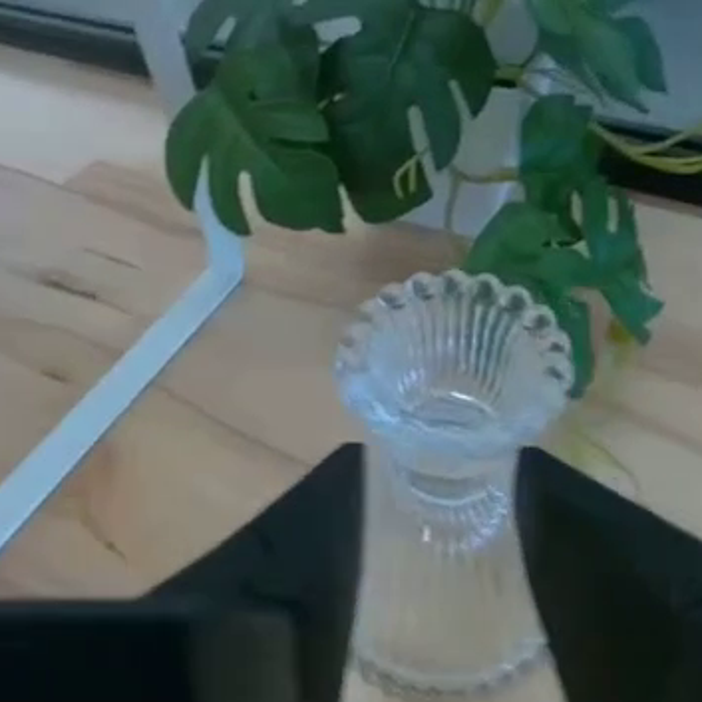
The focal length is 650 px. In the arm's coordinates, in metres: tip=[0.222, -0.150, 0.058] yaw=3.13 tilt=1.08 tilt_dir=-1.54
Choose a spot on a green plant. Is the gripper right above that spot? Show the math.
Green plant: at (297, 122)
Spot straight below the gripper: (444, 628)
Gap right in the image ≈ -0.034 m
Gap up in the image ≈ 0.112 m
Image right, in the arm's axes = (cos(yaw), sin(yaw)) = (cos(3.13), sin(3.13)) = (-1.000, 0.012)
Image up, in the arm's axes = (-sin(yaw), cos(yaw)) = (-0.012, -1.000)
Move = gap right · image right + gap up · image up = -0.034 · (-1.000, 0.012) + 0.112 · (-0.012, -1.000) = (0.033, -0.112) m
Goal = tip + move = (0.222, -0.150) + (0.033, -0.112) = (0.255, -0.262) m
Length of the move = √(0.033² + (-0.112)²) = 0.117 m
Lined up (within 0.02 m)? 0.117 ≥ 0.02, so no
